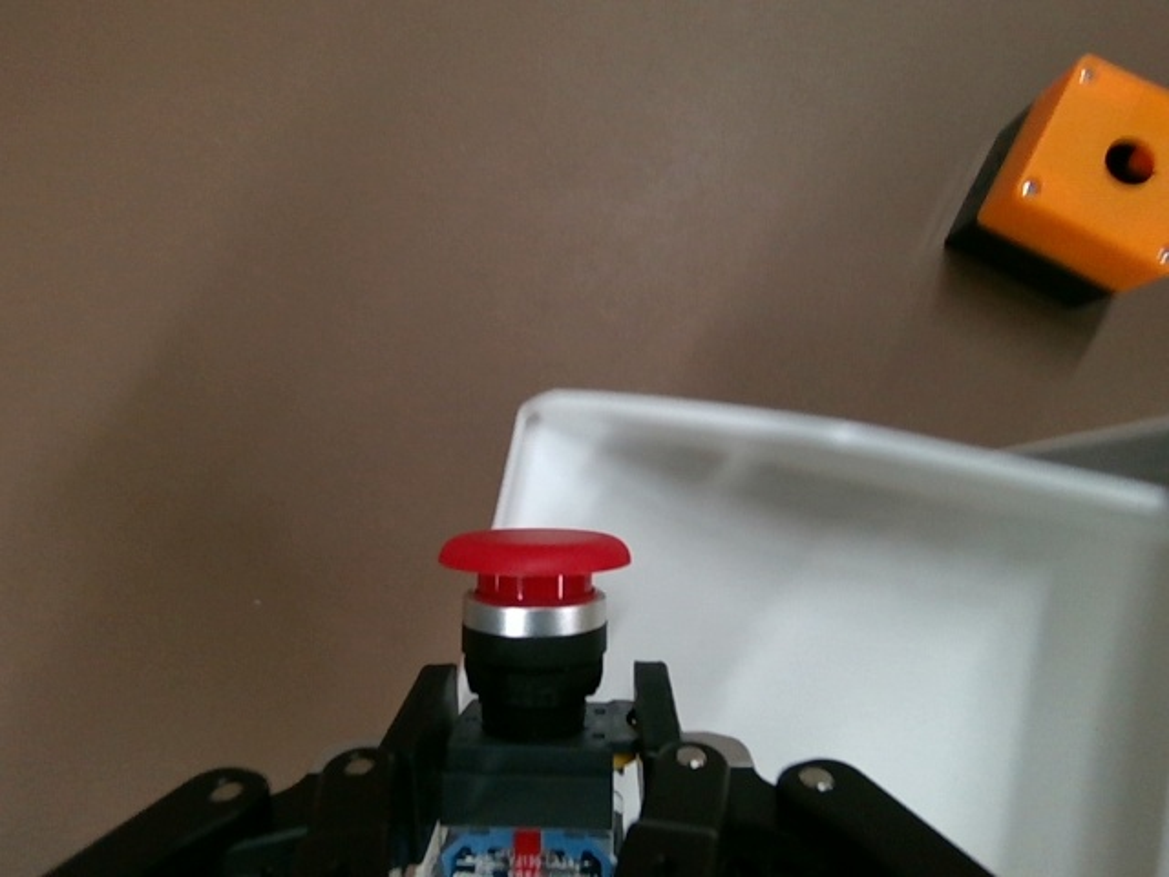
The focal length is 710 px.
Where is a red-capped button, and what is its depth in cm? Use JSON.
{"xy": [530, 567], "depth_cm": 13.5}
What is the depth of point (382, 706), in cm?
35.3
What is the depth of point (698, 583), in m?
0.21
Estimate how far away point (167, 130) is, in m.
0.37
